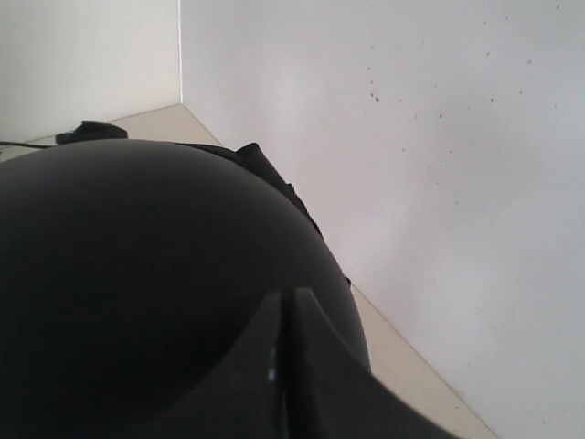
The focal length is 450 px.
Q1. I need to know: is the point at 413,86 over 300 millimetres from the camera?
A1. Yes.

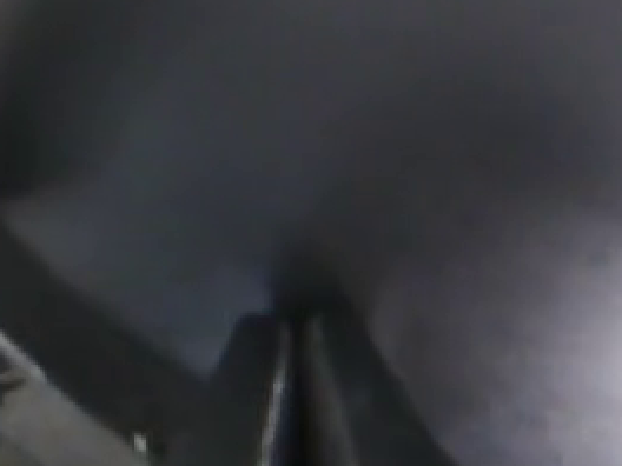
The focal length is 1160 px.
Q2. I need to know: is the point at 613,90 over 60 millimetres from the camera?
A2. Yes.

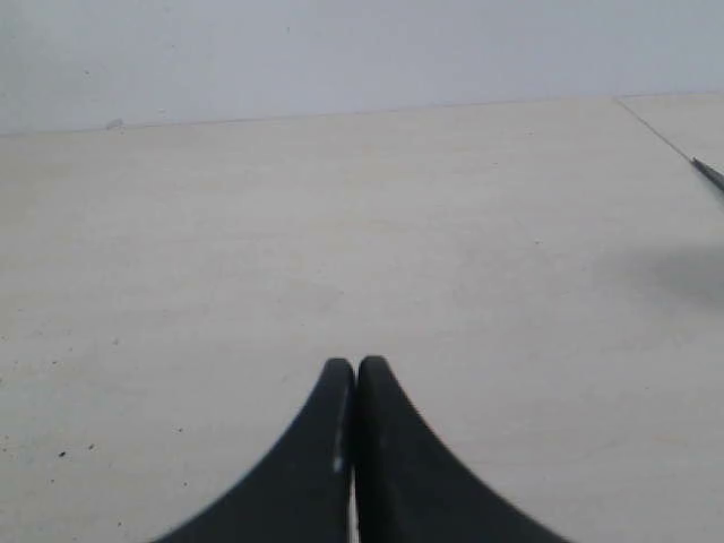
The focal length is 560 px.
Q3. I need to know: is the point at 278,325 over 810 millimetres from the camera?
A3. No.

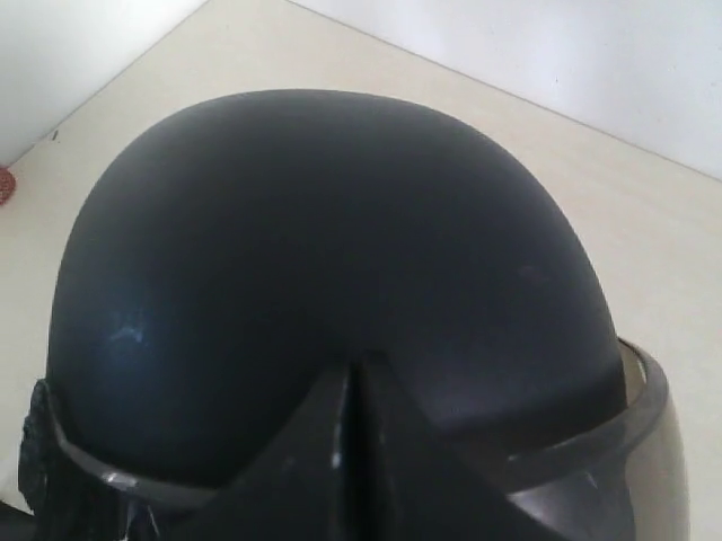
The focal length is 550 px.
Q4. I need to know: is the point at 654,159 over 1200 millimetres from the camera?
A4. No.

